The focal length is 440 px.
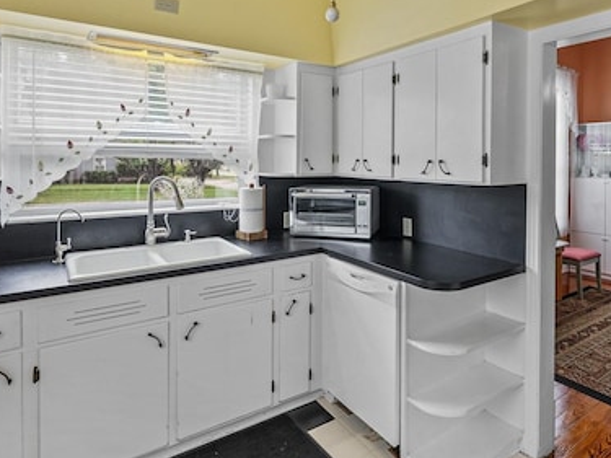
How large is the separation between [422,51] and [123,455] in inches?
99.3

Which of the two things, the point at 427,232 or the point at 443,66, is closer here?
the point at 443,66

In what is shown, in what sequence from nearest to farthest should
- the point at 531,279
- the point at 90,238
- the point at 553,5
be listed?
1. the point at 553,5
2. the point at 531,279
3. the point at 90,238

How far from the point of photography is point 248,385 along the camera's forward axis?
2.54 meters

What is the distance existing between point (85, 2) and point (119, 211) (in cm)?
119

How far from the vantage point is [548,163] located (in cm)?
211

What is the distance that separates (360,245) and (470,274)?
83 cm

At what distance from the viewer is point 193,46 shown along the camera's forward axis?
2569mm

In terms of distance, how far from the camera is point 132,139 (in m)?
2.76

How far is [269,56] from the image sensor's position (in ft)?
9.03

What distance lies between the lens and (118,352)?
85.3 inches

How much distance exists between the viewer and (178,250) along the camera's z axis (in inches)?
109

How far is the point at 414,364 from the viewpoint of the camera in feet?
7.24

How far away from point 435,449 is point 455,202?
4.28 feet

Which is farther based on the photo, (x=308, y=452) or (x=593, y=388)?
(x=593, y=388)

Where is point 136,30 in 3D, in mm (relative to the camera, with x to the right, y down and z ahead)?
(-901, -1077, 2313)

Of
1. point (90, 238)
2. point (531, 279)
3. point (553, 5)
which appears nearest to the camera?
point (553, 5)

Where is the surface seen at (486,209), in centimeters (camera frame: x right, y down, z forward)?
(103, -12, 241)

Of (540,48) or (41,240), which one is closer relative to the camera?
(540,48)

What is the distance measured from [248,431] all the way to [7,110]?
6.99 feet

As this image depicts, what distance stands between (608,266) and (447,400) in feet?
13.3

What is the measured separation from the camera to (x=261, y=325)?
2.53 metres

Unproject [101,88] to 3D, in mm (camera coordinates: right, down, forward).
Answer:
(-1168, -827, 2560)
